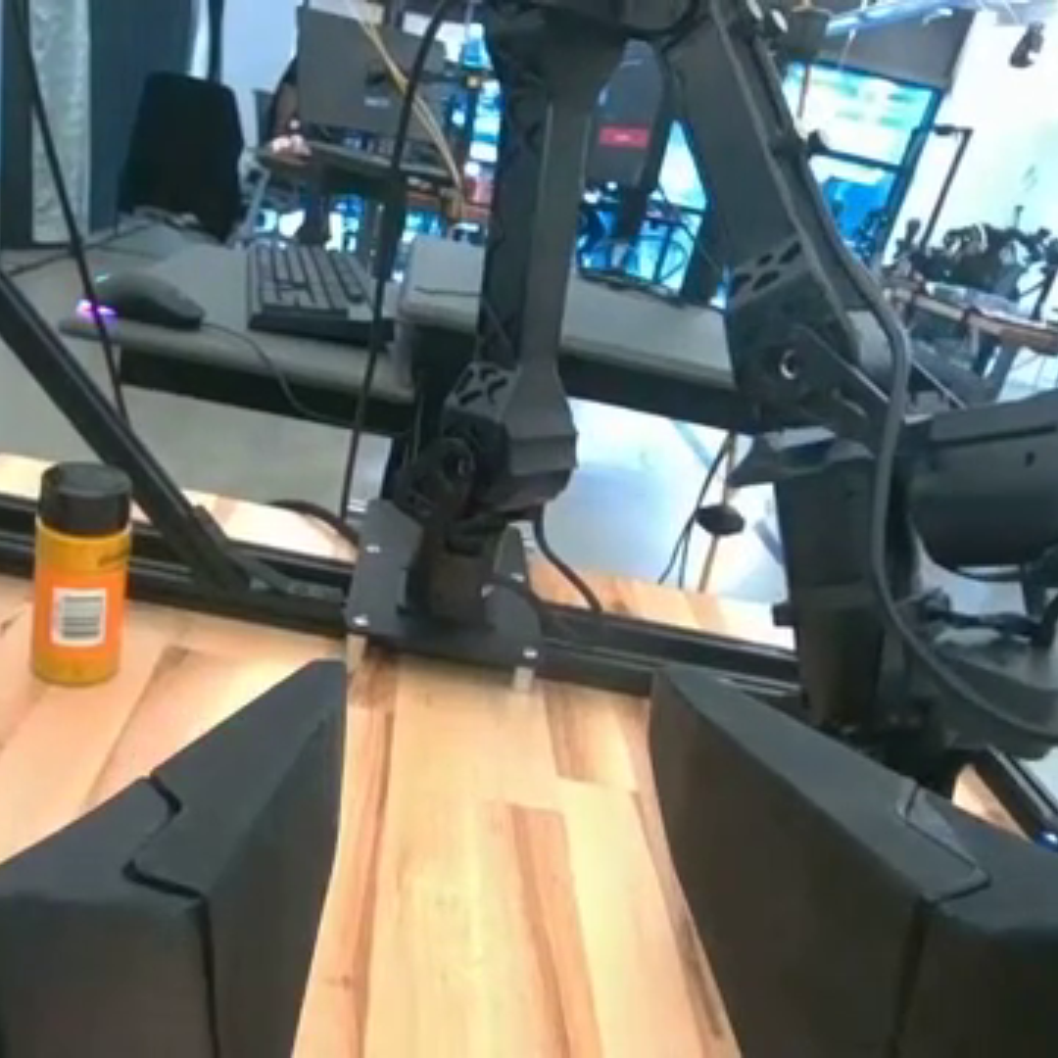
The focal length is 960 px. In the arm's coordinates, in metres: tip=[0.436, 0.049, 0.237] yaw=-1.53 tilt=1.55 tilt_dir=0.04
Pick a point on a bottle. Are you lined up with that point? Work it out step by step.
Bottle: at (86, 501)
Where the gripper would land if it went straight down: below the image
Gap right in the image ≈ -0.157 m
Gap up in the image ≈ 0.348 m
Image right, in the arm's axes = (cos(yaw), sin(yaw)) = (cos(-1.53), sin(-1.53)) = (0.041, -0.999)
Image up, in the arm's axes = (-sin(yaw), cos(yaw)) = (0.999, 0.041)
Move = gap right × image right + gap up × image up = -0.157 × (0.041, -0.999) + 0.348 × (0.999, 0.041) = (0.341, 0.171) m
Goal = tip + move = (0.436, 0.049) + (0.341, 0.171) = (0.777, 0.220) m
Length of the move = √(0.341² + 0.171²) = 0.381 m
Lined up (within 0.02 m)? 0.381 ≥ 0.02, so no
